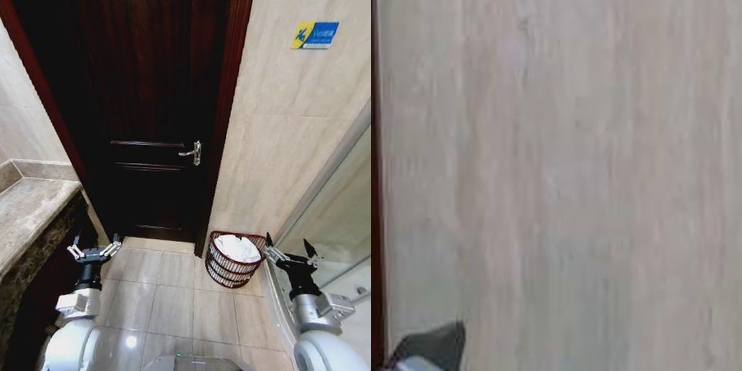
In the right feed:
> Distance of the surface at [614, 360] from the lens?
71.7 cm or so.
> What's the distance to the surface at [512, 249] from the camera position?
That's 68.8 cm.
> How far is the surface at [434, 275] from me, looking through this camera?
68.5 cm, roughly.
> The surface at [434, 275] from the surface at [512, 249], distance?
8.7 cm or so.
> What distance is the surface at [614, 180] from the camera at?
Roughly 68.6 cm.
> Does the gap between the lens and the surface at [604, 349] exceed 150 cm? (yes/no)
No
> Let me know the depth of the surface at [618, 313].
It's about 70.9 cm away.
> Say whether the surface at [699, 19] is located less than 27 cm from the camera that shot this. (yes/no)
No
